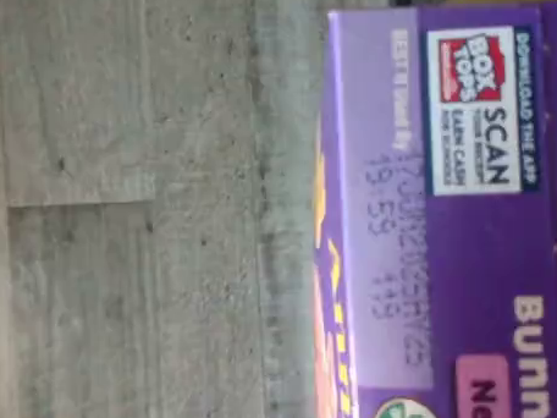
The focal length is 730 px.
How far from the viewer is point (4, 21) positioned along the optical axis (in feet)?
1.391

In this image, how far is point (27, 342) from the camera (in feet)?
1.402

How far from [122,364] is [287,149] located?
158 millimetres

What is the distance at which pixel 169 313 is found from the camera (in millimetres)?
430

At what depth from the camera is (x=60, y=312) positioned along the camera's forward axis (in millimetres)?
427

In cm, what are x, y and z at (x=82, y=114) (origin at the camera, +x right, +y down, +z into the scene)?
(-11.3, -5.4, 42.6)

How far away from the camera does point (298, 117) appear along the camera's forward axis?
1.416 feet

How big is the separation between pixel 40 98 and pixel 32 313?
0.406ft

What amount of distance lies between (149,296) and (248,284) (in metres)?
0.058

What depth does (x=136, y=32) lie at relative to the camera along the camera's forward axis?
16.79 inches

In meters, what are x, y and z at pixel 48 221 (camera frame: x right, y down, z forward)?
(-0.133, 0.007, 0.426)

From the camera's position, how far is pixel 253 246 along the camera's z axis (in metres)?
0.431

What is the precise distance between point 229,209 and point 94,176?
80 mm

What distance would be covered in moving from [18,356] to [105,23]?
0.198m

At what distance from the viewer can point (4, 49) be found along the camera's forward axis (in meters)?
0.424

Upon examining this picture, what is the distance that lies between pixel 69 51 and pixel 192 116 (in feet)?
0.259

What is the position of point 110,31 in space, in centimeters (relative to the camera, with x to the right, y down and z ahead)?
(-9.7, -10.2, 42.6)

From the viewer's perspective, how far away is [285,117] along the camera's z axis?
0.431 meters
